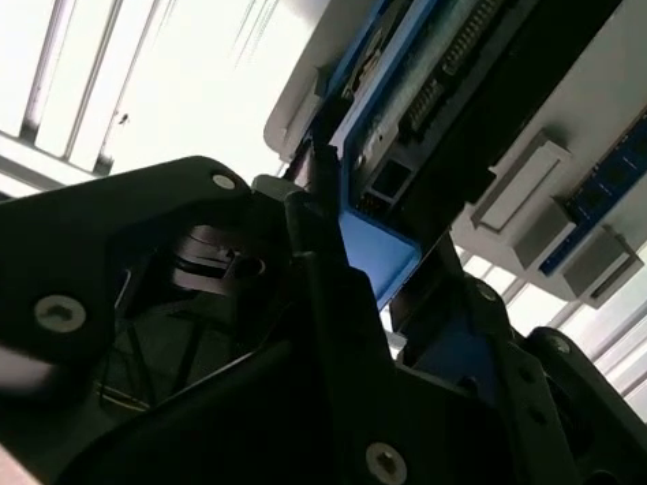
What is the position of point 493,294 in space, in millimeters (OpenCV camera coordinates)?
(38, 12, 122)

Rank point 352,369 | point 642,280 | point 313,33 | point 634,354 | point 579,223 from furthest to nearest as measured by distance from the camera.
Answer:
point 634,354
point 642,280
point 579,223
point 313,33
point 352,369

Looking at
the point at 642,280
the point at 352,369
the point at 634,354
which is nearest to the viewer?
the point at 352,369

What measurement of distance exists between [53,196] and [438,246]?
9.1 centimetres

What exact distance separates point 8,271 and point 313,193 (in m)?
0.068

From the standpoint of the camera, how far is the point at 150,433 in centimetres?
6.4

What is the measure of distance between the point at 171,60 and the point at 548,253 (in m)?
0.209

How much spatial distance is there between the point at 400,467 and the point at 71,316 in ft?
0.143

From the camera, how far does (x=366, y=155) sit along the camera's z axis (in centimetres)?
12.3

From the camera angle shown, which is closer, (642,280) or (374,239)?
(374,239)

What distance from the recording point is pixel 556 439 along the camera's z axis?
8.2 centimetres

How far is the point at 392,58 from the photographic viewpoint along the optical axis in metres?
0.130

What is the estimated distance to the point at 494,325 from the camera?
111 millimetres

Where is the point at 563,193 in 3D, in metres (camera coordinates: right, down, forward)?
(0.125, -0.026, 0.281)

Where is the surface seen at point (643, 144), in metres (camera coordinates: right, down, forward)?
(0.149, -0.046, 0.248)

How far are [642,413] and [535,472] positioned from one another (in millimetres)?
368

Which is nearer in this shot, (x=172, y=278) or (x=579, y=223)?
(x=172, y=278)

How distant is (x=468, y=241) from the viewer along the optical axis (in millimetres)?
294

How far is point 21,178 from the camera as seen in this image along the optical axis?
295mm

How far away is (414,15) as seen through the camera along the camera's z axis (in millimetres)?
130

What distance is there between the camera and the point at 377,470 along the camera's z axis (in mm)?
62

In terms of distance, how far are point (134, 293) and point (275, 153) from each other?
0.192 metres

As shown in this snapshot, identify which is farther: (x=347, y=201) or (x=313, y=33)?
(x=313, y=33)
